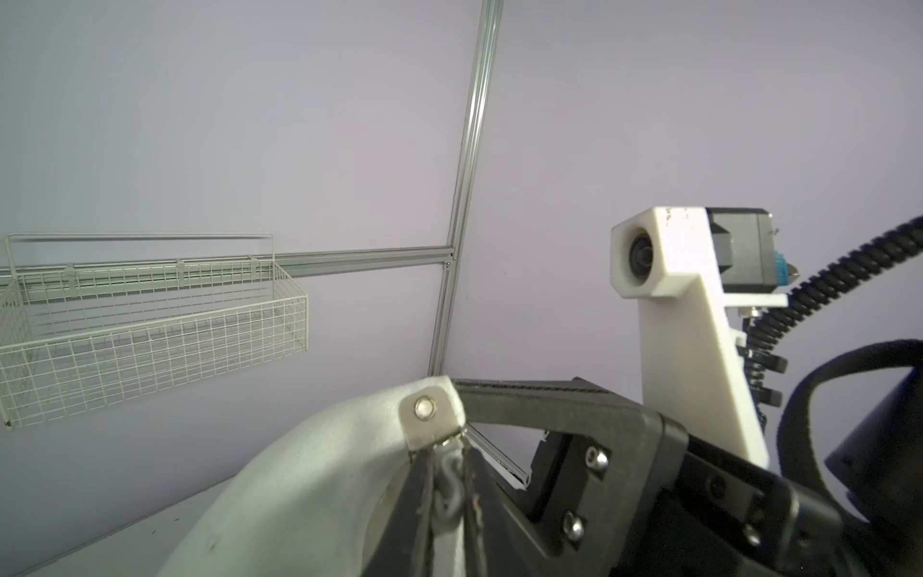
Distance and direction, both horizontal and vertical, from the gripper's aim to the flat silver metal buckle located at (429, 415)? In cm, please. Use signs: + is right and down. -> -0.8, -0.3
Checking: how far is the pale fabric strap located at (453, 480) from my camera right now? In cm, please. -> 9.1
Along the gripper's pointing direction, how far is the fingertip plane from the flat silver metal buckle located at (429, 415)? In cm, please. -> 1.5
